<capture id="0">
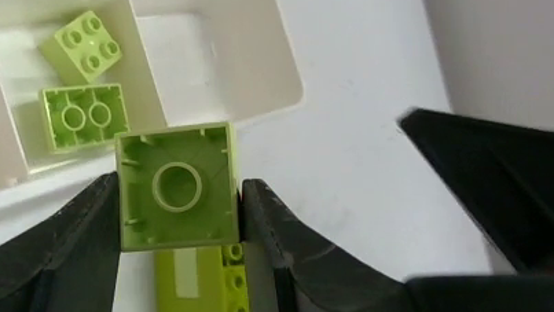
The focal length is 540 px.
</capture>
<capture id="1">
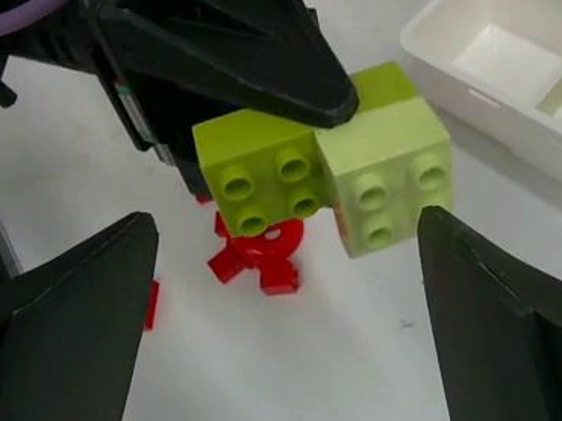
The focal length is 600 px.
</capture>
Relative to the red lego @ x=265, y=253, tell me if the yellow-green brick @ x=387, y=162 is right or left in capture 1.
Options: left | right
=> right
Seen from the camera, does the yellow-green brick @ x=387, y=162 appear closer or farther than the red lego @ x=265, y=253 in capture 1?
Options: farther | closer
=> closer
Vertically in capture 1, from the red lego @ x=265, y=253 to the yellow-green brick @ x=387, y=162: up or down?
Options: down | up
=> up
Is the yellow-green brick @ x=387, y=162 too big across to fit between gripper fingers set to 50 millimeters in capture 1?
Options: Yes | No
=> No
